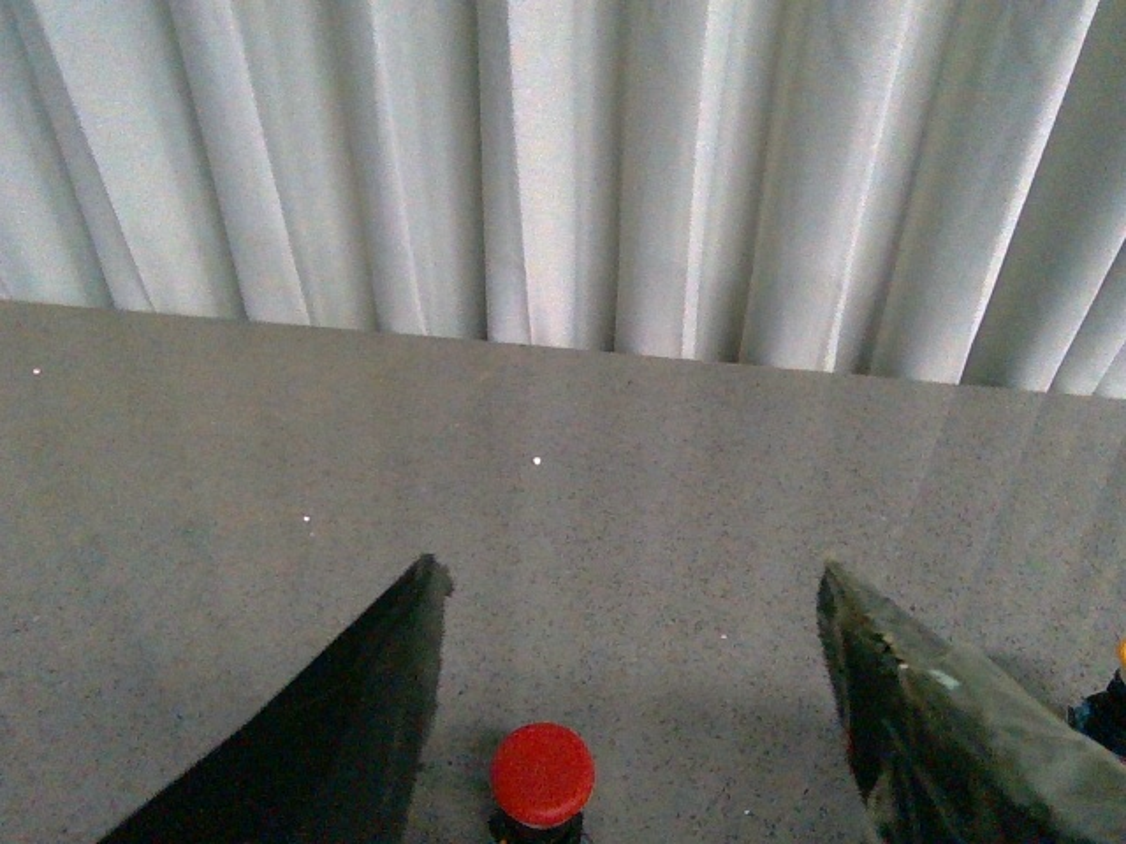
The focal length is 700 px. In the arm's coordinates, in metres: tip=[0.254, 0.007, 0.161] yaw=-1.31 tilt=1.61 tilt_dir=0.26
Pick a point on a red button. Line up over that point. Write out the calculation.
Red button: at (541, 776)
Going straight down, the gripper lands: below the picture
Offset right in the picture ≈ -0.010 m
Offset up in the picture ≈ 0.086 m
Picture right, in the arm's axes = (cos(yaw), sin(yaw)) = (cos(-1.31), sin(-1.31)) = (0.258, -0.966)
Picture up, in the arm's axes = (-sin(yaw), cos(yaw)) = (0.966, 0.258)
Move = offset right · picture right + offset up · picture up = -0.010 · (0.258, -0.966) + 0.086 · (0.966, 0.258) = (0.080, 0.032) m
Target = tip + move = (0.254, 0.007) + (0.080, 0.032) = (0.334, 0.039) m
Distance to move = √(0.080² + 0.032²) = 0.086 m
Lined up to begin with (within 0.02 m)? 0.086 ≥ 0.02, so no
